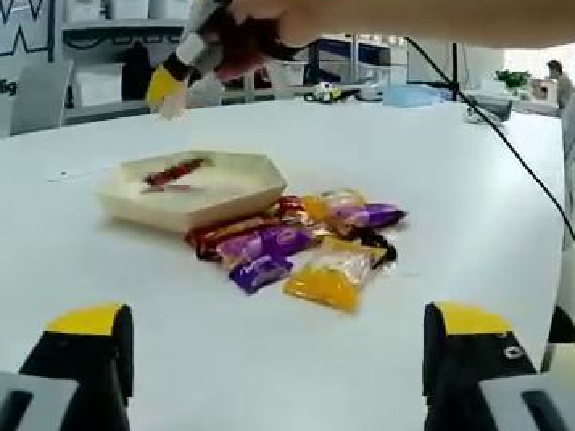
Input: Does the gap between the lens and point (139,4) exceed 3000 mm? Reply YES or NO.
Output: NO
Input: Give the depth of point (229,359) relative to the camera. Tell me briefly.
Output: I'd say 175 mm.
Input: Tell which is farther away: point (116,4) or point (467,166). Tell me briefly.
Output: Probably point (116,4).
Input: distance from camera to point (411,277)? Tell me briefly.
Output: 246 mm, roughly.
